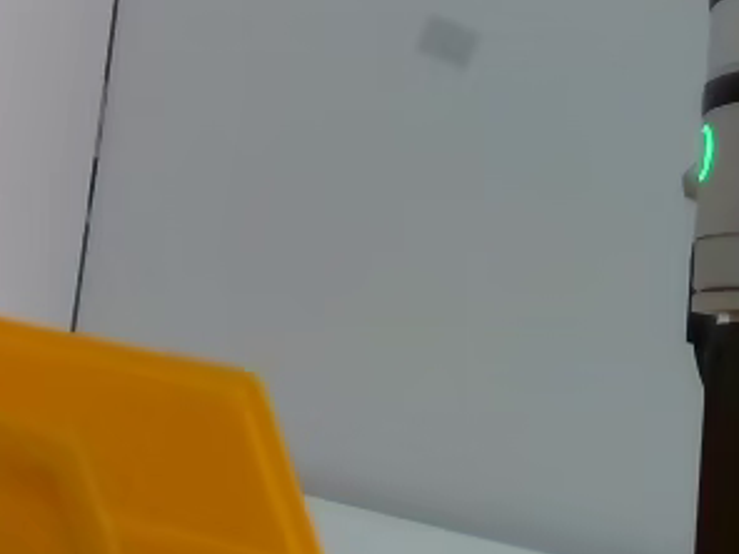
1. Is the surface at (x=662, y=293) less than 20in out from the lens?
No
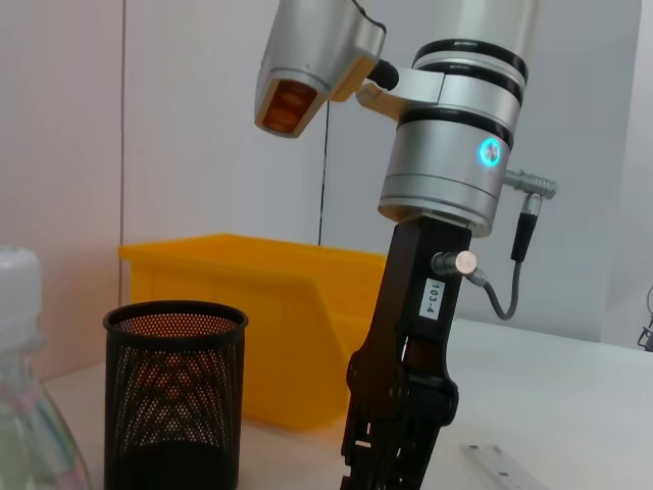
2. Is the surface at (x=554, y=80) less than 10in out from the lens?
No
